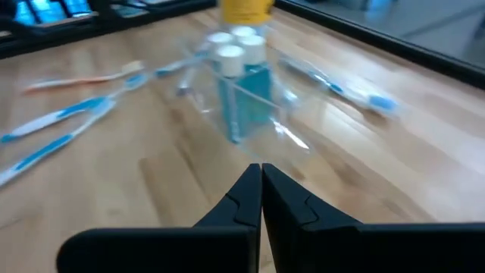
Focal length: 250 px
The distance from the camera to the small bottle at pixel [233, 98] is 24.0 cm.
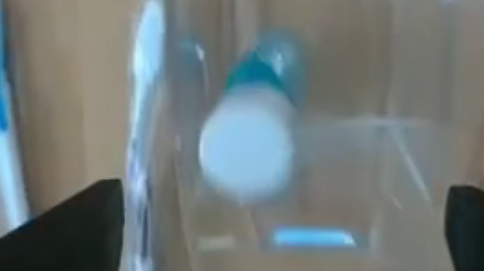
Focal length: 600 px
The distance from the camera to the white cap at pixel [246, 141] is 14.1 cm.
